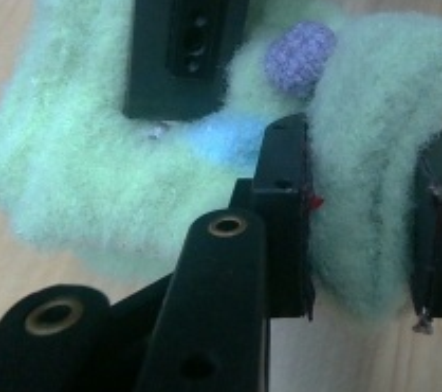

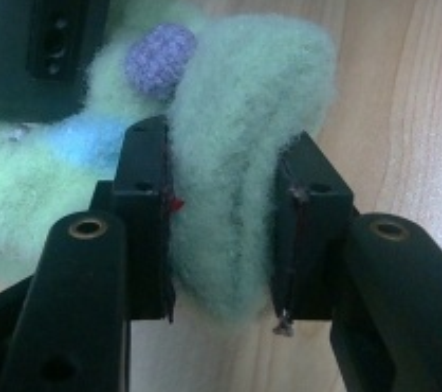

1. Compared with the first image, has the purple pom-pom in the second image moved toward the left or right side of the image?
left
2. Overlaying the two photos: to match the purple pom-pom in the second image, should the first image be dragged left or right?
left
